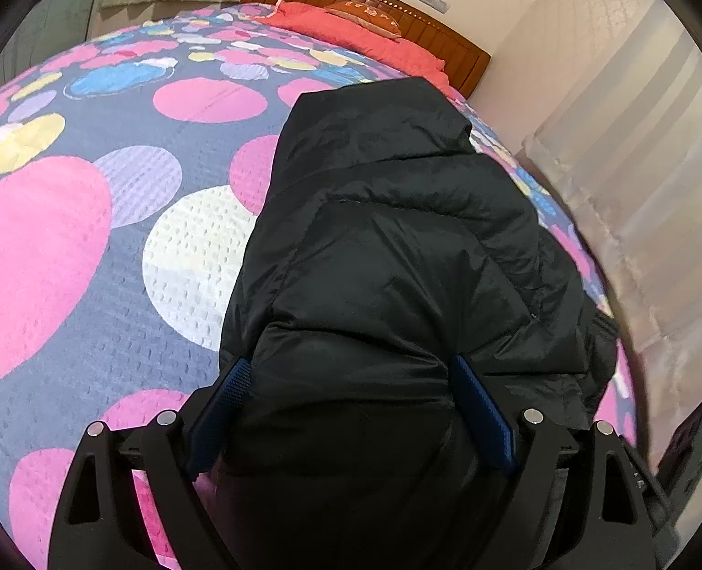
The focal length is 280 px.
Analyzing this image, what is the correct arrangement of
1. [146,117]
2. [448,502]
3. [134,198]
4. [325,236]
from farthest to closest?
[146,117]
[134,198]
[325,236]
[448,502]

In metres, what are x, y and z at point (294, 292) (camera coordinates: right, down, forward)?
(-0.021, 0.003, 0.103)

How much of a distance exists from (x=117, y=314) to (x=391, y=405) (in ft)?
0.433

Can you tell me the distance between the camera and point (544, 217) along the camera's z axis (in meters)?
0.514

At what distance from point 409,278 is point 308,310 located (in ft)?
0.133

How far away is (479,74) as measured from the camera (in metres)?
1.180

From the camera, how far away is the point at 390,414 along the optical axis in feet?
0.298

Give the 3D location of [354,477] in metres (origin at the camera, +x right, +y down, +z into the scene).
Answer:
(0.001, 0.062, 0.076)

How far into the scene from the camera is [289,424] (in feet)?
0.279

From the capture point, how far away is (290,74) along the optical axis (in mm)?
356

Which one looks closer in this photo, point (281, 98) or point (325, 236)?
point (325, 236)

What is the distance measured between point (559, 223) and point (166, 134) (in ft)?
2.549

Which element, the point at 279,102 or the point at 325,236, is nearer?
the point at 325,236

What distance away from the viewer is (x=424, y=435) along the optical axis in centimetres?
8.8

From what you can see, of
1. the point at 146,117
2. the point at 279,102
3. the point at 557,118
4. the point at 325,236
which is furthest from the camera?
the point at 557,118

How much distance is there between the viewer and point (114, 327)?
0.322 ft

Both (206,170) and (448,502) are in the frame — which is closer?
(448,502)

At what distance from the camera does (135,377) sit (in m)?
0.093

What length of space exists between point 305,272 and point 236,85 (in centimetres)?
31.7

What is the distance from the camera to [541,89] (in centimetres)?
74.4

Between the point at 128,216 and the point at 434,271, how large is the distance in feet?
0.574

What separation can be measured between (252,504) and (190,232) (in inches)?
5.65

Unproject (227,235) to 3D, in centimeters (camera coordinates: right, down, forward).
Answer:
(-7.4, -3.0, 15.7)
